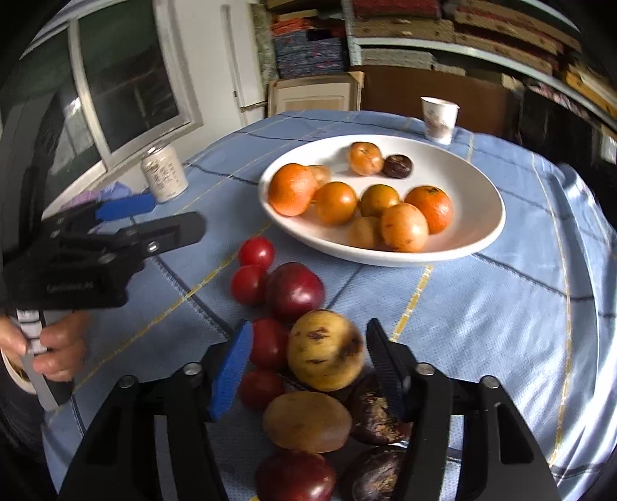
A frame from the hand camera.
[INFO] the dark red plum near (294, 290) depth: 141 millimetres
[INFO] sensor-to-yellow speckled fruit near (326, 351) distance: 106 millimetres
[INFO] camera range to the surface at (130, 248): 85 millimetres
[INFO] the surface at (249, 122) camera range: 1388 millimetres
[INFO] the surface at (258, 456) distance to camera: 99 millimetres
